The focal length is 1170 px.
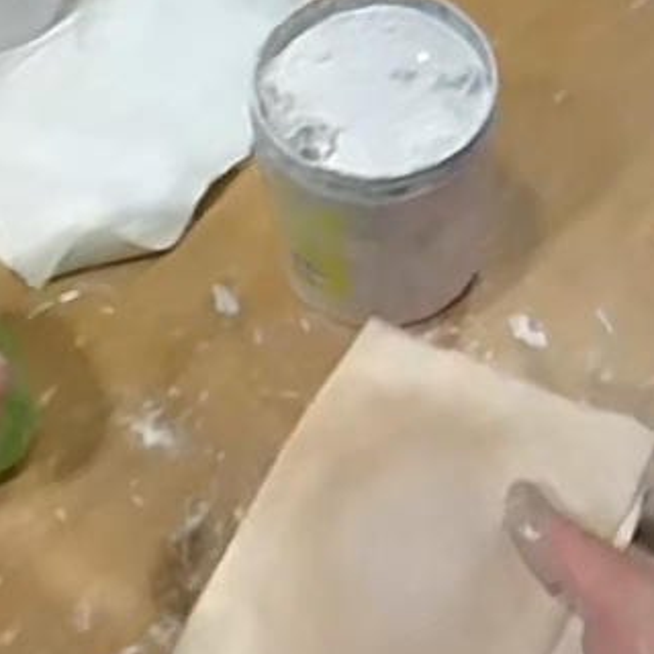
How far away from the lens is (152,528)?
500 millimetres

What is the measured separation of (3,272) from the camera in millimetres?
554

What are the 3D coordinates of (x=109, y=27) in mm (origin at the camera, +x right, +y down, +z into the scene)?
(-113, -156, 614)

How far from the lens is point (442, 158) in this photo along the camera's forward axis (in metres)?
0.436

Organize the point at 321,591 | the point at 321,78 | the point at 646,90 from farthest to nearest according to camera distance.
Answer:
the point at 646,90, the point at 321,78, the point at 321,591

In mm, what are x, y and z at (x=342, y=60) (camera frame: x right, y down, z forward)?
(6, -108, 472)

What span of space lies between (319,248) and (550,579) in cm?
18.5

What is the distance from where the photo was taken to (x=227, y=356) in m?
0.534

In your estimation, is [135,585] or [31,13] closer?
[135,585]

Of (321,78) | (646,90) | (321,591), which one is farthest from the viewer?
(646,90)

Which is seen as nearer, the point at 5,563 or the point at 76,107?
the point at 5,563

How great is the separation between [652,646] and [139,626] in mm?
230

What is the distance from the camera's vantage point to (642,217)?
0.554m

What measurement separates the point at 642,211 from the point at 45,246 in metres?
0.286

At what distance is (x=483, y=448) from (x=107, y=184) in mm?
281

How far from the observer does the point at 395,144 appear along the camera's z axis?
0.456m

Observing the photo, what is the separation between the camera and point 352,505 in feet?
1.219

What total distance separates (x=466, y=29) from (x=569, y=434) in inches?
7.16

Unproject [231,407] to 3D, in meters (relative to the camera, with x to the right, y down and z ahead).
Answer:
(-0.041, 0.035, 0.521)

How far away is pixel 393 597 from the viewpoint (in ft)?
1.207

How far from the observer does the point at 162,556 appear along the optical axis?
0.494 meters

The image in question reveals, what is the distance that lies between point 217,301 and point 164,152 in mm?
87

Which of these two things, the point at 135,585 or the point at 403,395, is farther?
the point at 135,585
